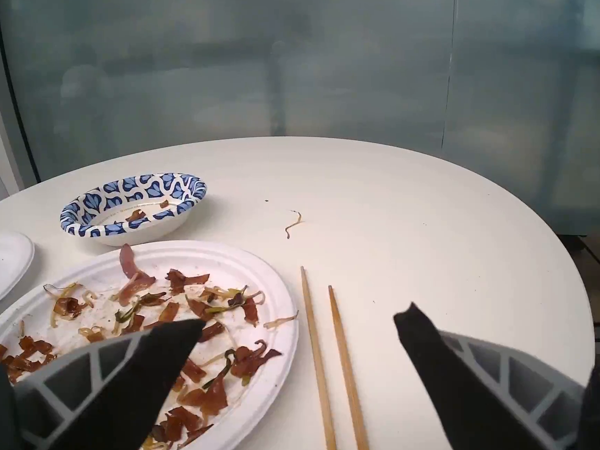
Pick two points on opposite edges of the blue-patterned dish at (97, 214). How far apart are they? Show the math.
Physical size ≈ 16.5 cm
Opposite edges: (60, 220), (200, 200)
Size in the image = √((200 − 60)² + (220 − 200)²) = 141 px
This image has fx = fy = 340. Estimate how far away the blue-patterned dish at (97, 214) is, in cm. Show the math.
Distance = focal length × physical size ÷ size in the image = 340 × 16.5 ÷ 141 = 39.8 cm
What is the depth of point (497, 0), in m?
0.663
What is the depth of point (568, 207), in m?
0.865
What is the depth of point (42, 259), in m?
0.375
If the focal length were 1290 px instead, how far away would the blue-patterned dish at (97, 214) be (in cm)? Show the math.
Distance = focal length × physical size ÷ size in the image = 1290 × 16.5 ÷ 141 = 151.0 cm
